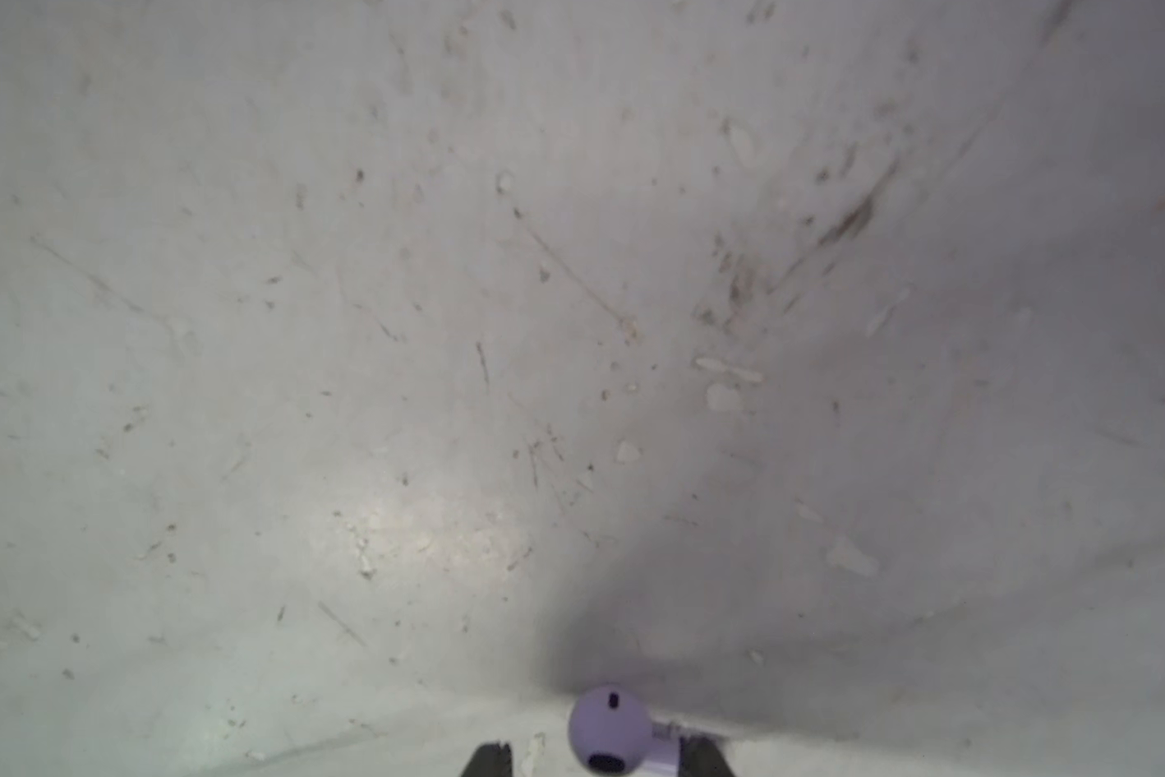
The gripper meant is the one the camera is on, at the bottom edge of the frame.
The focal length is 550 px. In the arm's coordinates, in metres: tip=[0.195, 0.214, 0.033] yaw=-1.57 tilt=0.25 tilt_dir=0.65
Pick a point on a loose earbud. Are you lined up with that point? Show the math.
Loose earbud: pixel (605, 721)
Going straight down, the gripper lands at: (592, 715)
Offset right in the picture ~ 0.003 m
Offset up in the picture ~ -0.001 m
Picture right, in the arm's axes = (cos(yaw), sin(yaw)) = (cos(-1.57), sin(-1.57)) = (0.001, -1.000)
Picture up, in the arm's axes = (-sin(yaw), cos(yaw)) = (1.000, 0.001)
Move = offset right * picture right + offset up * picture up = 0.003 * (0.001, -1.000) + (-0.001) * (1.000, 0.001) = (-0.001, -0.003) m
Goal = tip + move = (0.195, 0.214) + (-0.001, -0.003) = (0.194, 0.211) m
Distance to move = sqrt((-0.001)**2 + (-0.003)**2) = 0.003 m
Lined up (within 0.02 m)? 0.003 < 0.02, so yes
